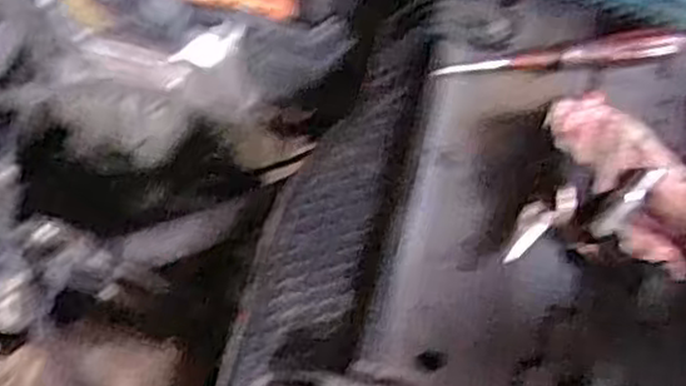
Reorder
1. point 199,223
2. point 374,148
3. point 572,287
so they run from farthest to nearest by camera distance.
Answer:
point 199,223 > point 374,148 > point 572,287

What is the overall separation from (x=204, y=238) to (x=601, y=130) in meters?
0.387

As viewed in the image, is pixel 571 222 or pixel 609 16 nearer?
pixel 571 222

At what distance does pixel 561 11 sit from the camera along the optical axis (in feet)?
2.134

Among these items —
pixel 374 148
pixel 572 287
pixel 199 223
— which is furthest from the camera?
pixel 199 223

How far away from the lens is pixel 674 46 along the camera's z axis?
2.038ft

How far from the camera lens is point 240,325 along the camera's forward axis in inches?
23.13

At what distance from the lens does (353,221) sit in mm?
605

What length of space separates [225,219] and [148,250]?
73 millimetres

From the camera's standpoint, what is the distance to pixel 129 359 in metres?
0.668

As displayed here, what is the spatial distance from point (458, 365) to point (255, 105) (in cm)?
35.8

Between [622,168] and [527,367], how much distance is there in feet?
0.506

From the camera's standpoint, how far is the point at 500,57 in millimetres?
617

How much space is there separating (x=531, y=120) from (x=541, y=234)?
8.8cm

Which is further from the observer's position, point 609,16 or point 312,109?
point 312,109

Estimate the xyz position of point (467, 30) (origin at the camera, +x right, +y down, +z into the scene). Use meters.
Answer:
(0.096, -0.124, 0.634)

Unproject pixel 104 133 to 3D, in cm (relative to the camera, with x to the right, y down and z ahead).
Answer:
(-26.8, -6.8, 97.7)

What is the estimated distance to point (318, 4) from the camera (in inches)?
27.74

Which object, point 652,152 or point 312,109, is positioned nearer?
point 652,152

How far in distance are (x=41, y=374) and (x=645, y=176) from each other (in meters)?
0.466

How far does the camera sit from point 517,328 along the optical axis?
544 mm

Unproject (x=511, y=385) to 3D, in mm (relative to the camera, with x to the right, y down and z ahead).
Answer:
(108, 123, 530)

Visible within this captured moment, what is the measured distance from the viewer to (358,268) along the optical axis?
0.588m
